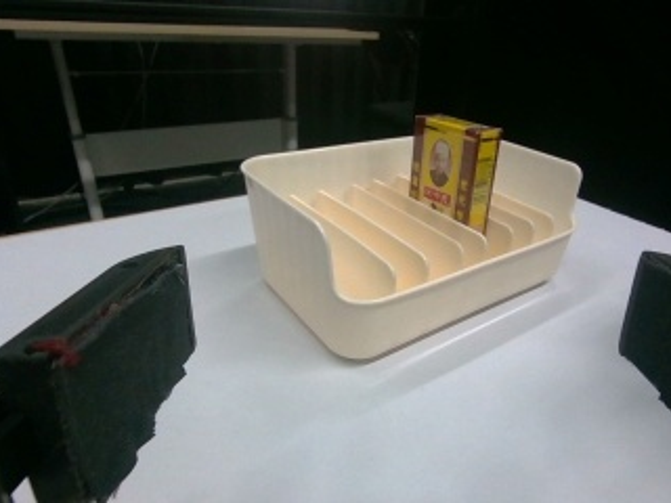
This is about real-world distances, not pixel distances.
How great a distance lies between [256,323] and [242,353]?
30 mm

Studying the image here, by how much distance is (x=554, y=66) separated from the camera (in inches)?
33.20

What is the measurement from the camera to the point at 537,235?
12.92 inches

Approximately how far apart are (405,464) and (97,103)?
188.6 cm

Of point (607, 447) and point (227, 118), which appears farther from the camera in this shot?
point (227, 118)

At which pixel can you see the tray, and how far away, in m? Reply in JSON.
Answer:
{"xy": [393, 315], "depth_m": 0.258}

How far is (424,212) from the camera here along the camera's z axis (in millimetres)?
326

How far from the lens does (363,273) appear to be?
27.4 centimetres

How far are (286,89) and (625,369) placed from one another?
170.7 centimetres

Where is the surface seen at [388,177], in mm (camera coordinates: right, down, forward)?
(46, -64, 390)

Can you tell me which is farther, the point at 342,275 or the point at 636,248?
the point at 636,248

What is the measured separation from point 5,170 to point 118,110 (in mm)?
508

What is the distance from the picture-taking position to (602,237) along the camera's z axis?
44.3cm

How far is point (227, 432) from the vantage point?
0.755 ft

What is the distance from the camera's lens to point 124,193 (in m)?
2.097

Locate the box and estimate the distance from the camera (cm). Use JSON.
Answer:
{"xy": [456, 166], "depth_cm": 29.8}

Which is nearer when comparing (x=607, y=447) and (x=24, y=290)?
(x=607, y=447)

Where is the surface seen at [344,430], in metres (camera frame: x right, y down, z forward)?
(0.005, 0.091, 0.232)

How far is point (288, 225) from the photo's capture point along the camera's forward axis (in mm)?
267
